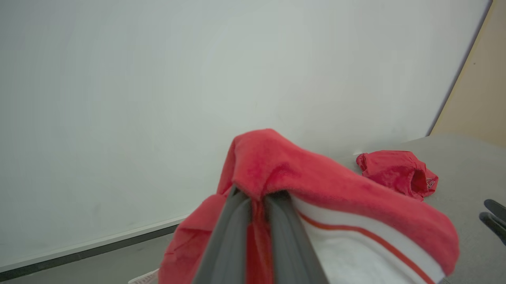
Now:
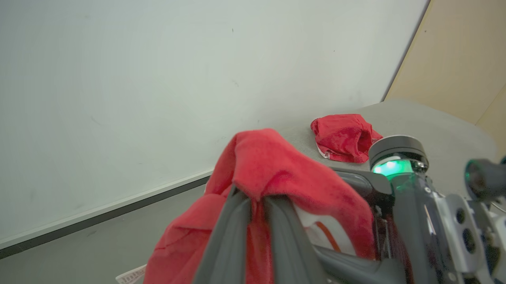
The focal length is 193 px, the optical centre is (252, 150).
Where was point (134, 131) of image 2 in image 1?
[189, 158]
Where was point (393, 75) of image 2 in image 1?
[440, 108]
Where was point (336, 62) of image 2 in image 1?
[379, 96]
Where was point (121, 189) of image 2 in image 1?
[169, 211]
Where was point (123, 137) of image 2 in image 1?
[178, 163]
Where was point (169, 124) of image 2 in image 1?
[218, 153]
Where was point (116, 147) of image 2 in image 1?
[171, 172]
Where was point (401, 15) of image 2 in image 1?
[446, 50]
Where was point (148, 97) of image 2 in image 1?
[204, 129]
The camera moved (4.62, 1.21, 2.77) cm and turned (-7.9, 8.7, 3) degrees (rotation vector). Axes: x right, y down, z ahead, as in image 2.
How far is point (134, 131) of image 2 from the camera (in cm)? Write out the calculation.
In image 1: (189, 158)
Lens distortion: small
With the camera's turn undone = (189, 158) rotated by (7.9, -8.7, -3) degrees = (154, 135)
Disparity in x = 154 - 134 = 20 px
Pixels from centre = 154 - 252 = -98 px
Depth = (focal length * move right - pixels from centre * move ahead) / disparity = (193 * 4.62 - (-98) * 2.77) / 20 = (891.66 - (-271.46)) / 20 = 1163.12 / 20 = 58.2 cm
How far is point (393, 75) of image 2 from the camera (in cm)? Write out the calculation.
In image 1: (440, 108)
Lens distortion: too large to triangulate
Depth ~ 144.3 cm
